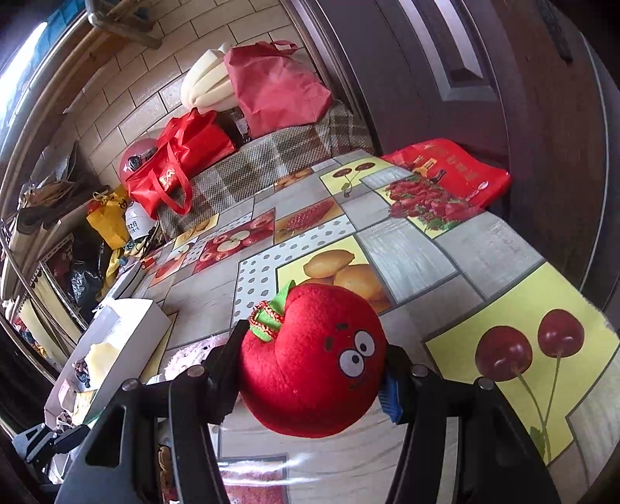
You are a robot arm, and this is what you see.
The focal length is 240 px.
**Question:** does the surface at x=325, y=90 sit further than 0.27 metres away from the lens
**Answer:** yes

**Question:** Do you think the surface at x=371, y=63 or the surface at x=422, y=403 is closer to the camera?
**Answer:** the surface at x=422, y=403

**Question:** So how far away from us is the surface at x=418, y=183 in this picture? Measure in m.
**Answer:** around 0.290 metres

